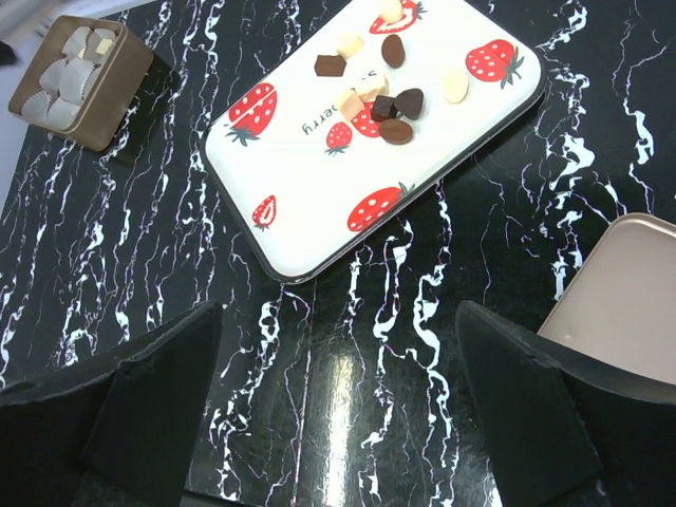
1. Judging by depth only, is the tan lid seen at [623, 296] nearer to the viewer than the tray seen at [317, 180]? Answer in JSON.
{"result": true}
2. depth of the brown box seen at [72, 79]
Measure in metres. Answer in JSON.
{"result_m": 0.652}
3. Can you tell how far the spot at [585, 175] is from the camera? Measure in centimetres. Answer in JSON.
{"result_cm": 37.2}
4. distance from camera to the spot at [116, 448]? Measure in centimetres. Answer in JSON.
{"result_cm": 8.1}
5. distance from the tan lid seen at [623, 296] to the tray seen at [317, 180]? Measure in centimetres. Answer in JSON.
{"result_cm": 31.6}
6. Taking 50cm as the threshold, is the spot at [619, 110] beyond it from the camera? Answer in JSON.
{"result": false}
